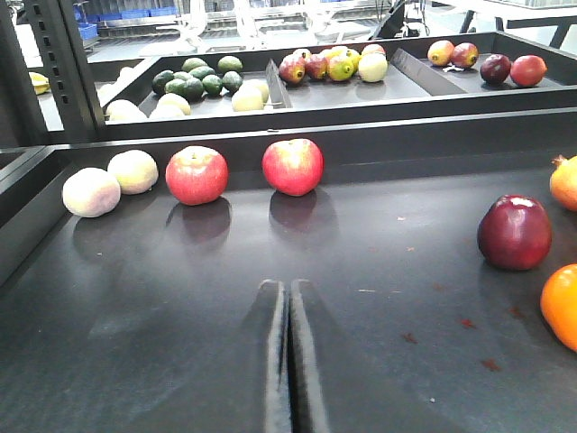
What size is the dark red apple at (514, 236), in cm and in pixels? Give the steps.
Real span ≈ 8.5 cm
Edge pixels: (514, 195), (514, 270)
Apparent span = 270 - 195 = 75 px
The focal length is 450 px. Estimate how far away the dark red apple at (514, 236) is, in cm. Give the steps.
Depth = focal length · real span / apparent span = 450 · 8.5 / 75 = 51.0 cm
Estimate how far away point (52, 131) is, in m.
0.92
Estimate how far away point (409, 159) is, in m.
0.84
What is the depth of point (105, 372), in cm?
43.8
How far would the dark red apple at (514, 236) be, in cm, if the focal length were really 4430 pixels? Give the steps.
Depth = focal length · real span / apparent span = 4430 · 8.5 / 75 = 502.1 cm
